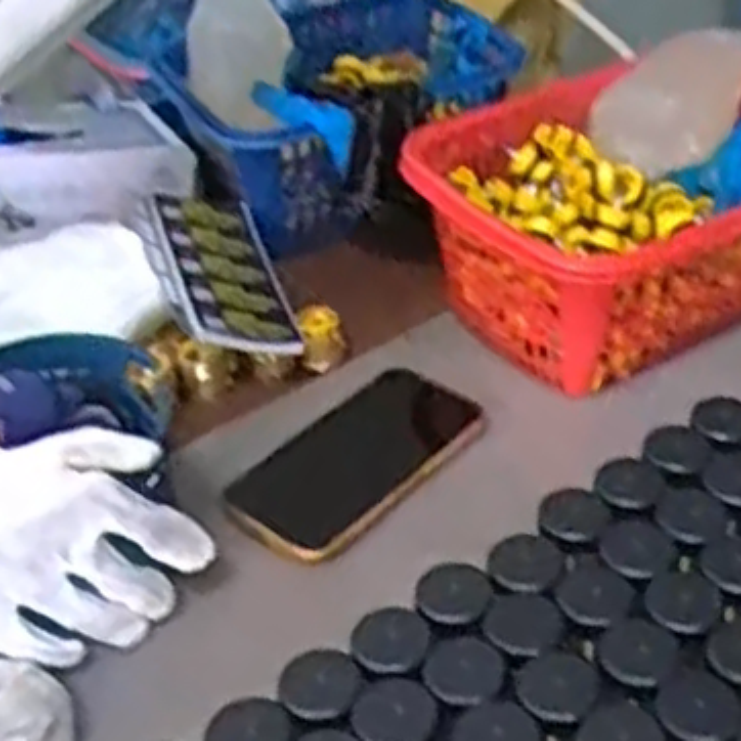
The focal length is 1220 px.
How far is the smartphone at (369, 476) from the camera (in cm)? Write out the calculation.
Opposite edges: (254, 538), (453, 390)
Physical span across the view: about 13.9 cm
Span in pixels = sqrt((453 - 254)^2 + (538 - 390)^2) = 248 px
Distance from the camera = focal length * physical span / span in pixels = 1220 * 13.9 / 248 = 68.4 cm
